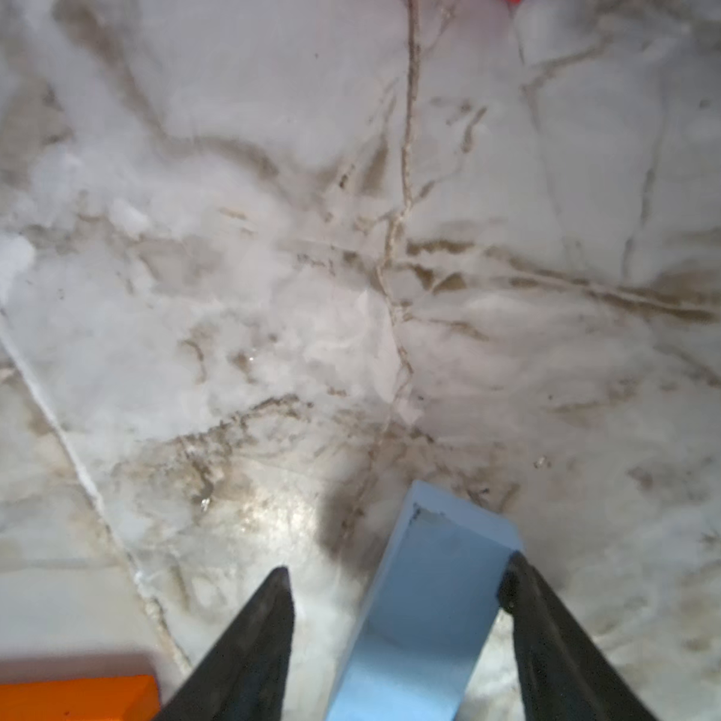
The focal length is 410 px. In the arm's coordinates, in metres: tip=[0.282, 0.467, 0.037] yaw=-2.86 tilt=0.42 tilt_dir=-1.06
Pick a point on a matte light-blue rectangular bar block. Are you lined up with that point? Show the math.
Matte light-blue rectangular bar block: pixel (428, 611)
Spot straight below the gripper: (406, 589)
Error right in the image ~ 0.005 m
Error up in the image ~ -0.004 m
Image right, in the arm's axes = (cos(yaw), sin(yaw)) = (cos(-2.86), sin(-2.86)) = (-0.961, -0.278)
Image up, in the arm's axes = (-sin(yaw), cos(yaw)) = (0.278, -0.961)
Move = error right * image right + error up * image up = 0.005 * (-0.961, -0.278) + (-0.004) * (0.278, -0.961) = (-0.006, 0.002) m
Goal = tip + move = (0.282, 0.467) + (-0.006, 0.002) = (0.276, 0.469) m
Distance to move = sqrt((-0.006)**2 + 0.002**2) = 0.006 m
Lined up (within 0.02 m)? 0.006 < 0.02, so yes
